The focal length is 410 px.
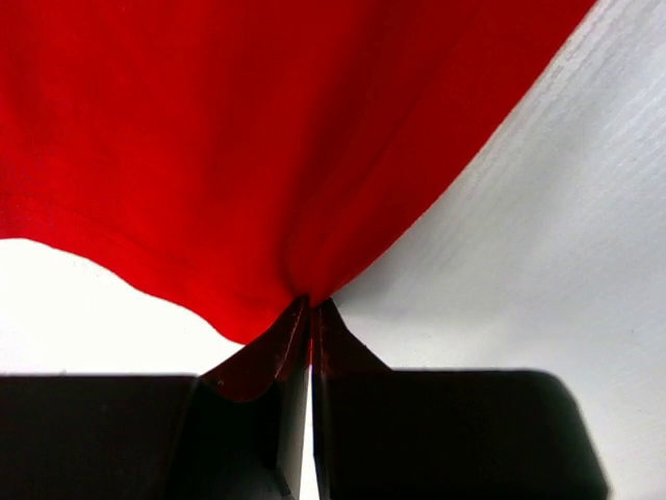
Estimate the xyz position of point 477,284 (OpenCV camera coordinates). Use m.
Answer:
(0.046, 0.009, 0.127)

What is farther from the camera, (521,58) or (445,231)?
(445,231)

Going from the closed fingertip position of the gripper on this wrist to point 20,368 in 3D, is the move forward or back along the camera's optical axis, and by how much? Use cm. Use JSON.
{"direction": "forward", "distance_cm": 9.4}

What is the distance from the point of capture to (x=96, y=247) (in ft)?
0.490

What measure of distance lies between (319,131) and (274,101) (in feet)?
0.042

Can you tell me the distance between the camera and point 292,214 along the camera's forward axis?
119mm

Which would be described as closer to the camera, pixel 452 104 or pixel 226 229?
pixel 452 104

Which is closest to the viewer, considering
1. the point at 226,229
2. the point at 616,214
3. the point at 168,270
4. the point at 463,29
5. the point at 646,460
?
the point at 463,29

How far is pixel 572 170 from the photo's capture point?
9.6 centimetres

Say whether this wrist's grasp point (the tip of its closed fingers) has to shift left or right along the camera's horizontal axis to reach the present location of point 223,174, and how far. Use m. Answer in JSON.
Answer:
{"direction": "left", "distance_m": 0.024}

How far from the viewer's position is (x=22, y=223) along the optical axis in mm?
145

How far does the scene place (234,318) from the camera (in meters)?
0.161

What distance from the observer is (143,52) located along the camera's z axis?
0.094 metres

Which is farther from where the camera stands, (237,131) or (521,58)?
(237,131)

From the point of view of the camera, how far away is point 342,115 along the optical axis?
0.095 metres

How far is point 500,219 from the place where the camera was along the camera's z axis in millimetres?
109

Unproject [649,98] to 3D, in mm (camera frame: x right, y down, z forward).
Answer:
(66, -33, 83)

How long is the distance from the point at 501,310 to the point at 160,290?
0.411ft

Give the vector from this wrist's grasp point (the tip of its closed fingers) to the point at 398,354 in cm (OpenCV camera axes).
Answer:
(3.3, 2.1, 1.0)

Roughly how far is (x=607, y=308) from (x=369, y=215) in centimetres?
7.9

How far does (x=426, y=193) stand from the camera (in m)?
0.107

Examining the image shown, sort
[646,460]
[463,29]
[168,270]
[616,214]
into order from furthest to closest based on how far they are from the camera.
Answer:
[646,460], [168,270], [616,214], [463,29]

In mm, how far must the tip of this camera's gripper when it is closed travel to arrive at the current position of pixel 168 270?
55

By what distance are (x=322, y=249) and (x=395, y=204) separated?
27 mm

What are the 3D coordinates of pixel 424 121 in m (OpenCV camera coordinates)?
(0.022, -0.031, 0.094)

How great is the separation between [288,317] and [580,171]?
8.4cm

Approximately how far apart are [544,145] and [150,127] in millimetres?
100
